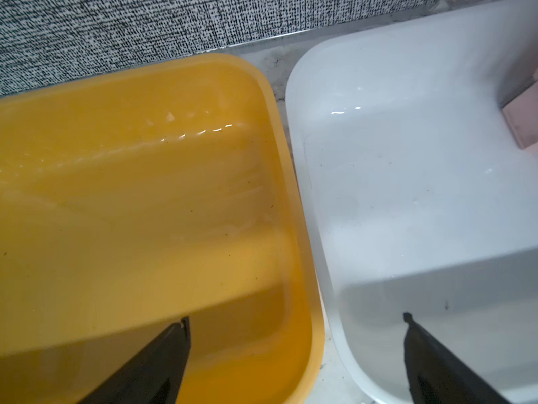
From the viewpoint of this photo, the yellow tray near (131, 213) is 217 mm away.
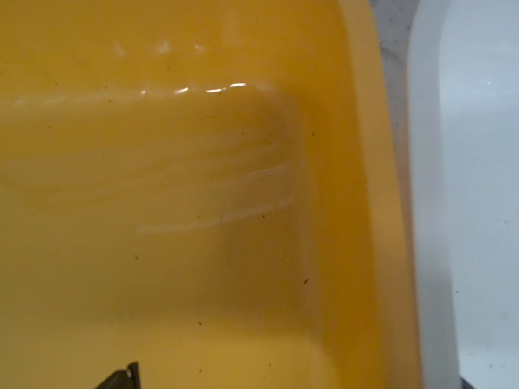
From the viewpoint of this photo, the yellow tray near (108, 166) is 147 mm away.
